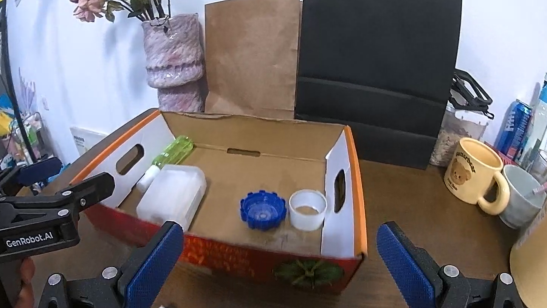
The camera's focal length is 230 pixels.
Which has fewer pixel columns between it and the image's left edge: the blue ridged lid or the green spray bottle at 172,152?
The green spray bottle
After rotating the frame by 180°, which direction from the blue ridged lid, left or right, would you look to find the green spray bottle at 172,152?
Right
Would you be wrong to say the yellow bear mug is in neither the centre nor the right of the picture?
Yes
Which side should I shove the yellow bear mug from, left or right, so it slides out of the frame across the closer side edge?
Left
